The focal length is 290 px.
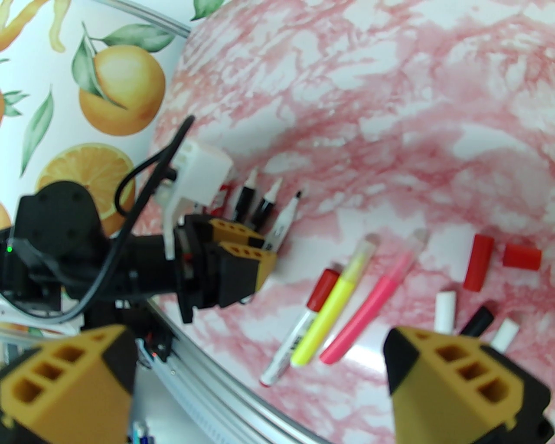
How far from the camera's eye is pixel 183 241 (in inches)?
9.48

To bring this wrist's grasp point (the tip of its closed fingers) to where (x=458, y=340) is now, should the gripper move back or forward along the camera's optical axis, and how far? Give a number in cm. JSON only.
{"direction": "back", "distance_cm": 2.4}

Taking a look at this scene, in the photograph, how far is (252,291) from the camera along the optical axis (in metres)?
0.250

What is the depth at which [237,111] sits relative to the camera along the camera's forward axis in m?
0.410

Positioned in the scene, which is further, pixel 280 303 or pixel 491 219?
pixel 280 303

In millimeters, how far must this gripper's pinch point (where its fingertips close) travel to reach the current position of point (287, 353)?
179

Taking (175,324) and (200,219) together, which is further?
(175,324)

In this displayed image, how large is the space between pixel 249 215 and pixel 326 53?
216mm

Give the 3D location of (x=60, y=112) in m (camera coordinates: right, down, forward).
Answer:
(-0.528, -0.257, 0.585)

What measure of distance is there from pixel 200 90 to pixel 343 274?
17.92 inches

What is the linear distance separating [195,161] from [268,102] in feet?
0.656

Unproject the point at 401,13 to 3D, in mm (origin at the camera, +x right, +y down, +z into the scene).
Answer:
(151, -210, 224)

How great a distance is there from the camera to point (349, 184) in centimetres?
25.1

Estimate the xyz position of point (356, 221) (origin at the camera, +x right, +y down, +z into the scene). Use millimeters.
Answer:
(82, 10, 238)

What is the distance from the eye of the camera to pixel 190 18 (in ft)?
2.302

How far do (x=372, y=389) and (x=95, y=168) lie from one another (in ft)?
2.543

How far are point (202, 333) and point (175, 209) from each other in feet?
0.768

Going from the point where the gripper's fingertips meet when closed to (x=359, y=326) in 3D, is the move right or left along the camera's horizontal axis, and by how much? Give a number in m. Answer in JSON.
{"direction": "right", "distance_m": 0.075}

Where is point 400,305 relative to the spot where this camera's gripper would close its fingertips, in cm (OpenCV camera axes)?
(10.4, 2.4, 10.3)

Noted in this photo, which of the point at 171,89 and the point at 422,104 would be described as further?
the point at 171,89

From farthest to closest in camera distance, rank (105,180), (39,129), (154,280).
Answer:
(105,180)
(39,129)
(154,280)

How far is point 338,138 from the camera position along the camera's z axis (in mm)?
268

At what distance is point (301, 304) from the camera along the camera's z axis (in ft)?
0.862

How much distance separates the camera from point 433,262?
0.593 feet

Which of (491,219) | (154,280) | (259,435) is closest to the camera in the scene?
(491,219)

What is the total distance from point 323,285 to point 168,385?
1.234ft

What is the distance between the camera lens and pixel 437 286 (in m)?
0.174
